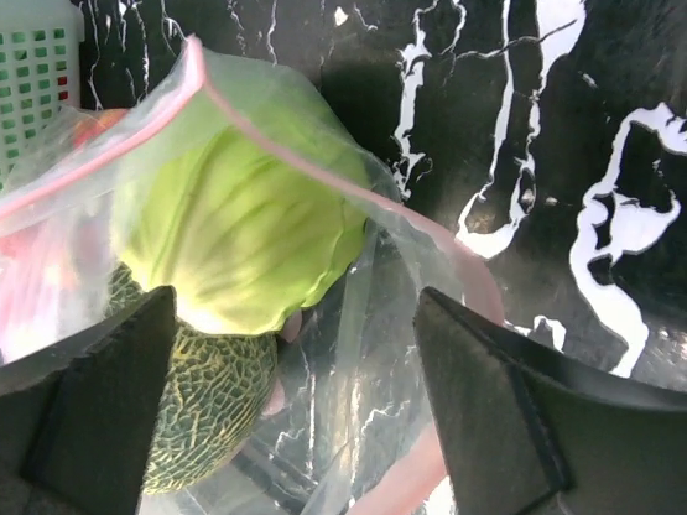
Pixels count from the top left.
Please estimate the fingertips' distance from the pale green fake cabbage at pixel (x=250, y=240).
The fingertips are 1.2 inches from the pale green fake cabbage at pixel (x=250, y=240).

